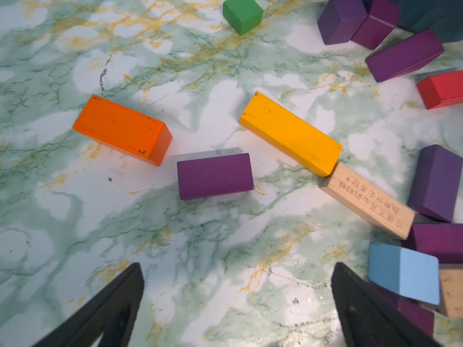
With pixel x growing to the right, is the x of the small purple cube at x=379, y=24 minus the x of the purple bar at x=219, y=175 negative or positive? positive
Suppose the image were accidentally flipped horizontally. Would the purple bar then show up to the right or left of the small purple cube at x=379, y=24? right
